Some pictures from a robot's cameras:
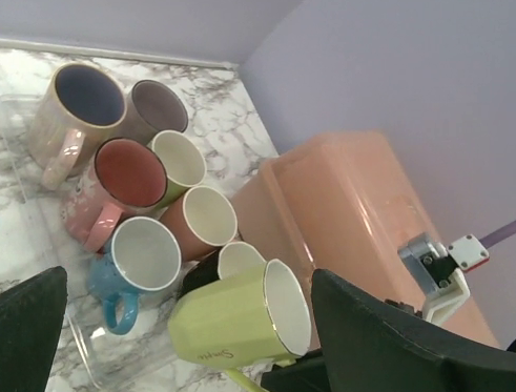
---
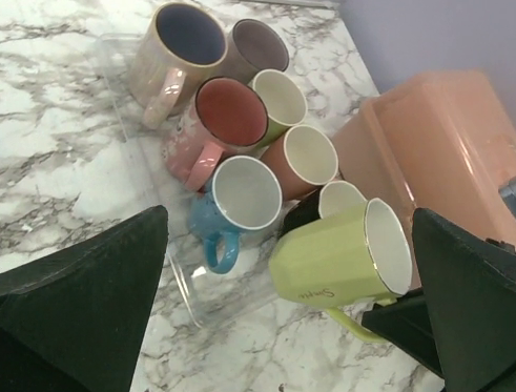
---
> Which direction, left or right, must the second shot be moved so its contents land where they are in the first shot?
left
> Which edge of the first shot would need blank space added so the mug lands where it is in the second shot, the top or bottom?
bottom
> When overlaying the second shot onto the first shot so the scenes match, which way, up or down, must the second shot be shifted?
down
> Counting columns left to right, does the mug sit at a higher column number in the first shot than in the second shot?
no
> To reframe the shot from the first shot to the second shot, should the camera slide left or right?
left
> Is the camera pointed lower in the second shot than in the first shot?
yes
